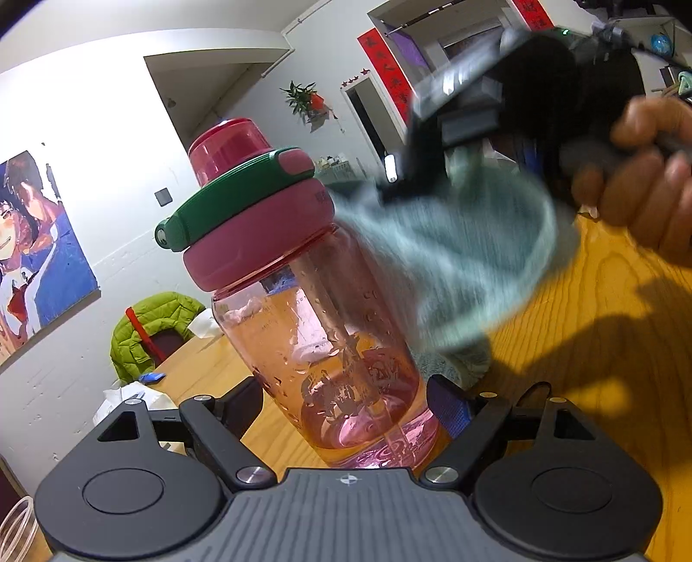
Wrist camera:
Estimate depth: the spot at (x=431, y=235).
Answer:
151 mm
Estimate depth: the spot at (x=528, y=386).
Answer:
171 mm
Estimate depth: the spot at (x=470, y=359).
Answer:
185 mm
Estimate depth: the spot at (x=449, y=237).
Answer:
150 mm
Estimate depth: the spot at (x=407, y=211).
Answer:
155 mm
Estimate depth: the spot at (x=443, y=235).
Answer:
150 mm
